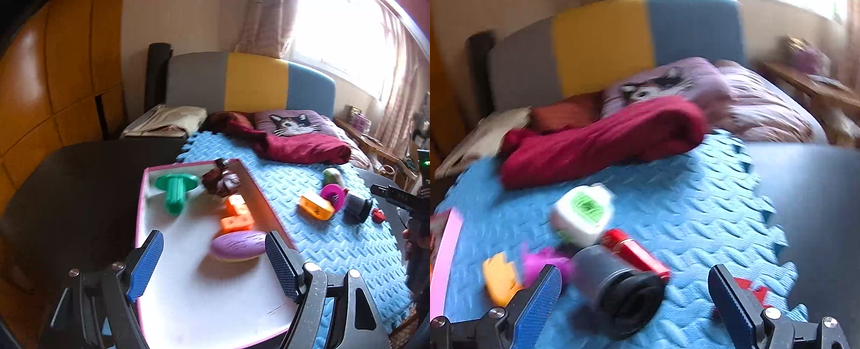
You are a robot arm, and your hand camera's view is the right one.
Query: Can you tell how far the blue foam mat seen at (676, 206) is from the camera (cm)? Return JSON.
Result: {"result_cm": 25}
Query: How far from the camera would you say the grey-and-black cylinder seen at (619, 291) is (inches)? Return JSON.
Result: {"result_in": 5}
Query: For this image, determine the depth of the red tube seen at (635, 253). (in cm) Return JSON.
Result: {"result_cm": 18}
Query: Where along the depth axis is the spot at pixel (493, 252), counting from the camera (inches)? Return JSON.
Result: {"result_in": 8}
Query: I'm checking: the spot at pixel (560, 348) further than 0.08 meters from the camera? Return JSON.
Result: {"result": true}
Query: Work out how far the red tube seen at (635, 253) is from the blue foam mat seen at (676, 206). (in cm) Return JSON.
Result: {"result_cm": 9}
